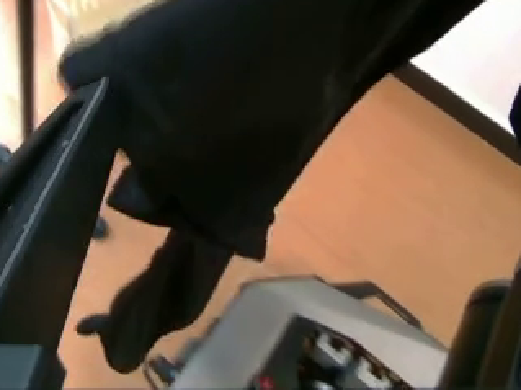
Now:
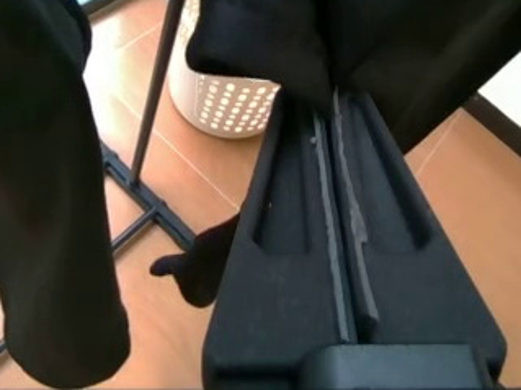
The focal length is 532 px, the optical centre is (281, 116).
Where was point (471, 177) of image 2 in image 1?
[379, 123]
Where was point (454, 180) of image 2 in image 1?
[364, 128]
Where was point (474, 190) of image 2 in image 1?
[383, 135]
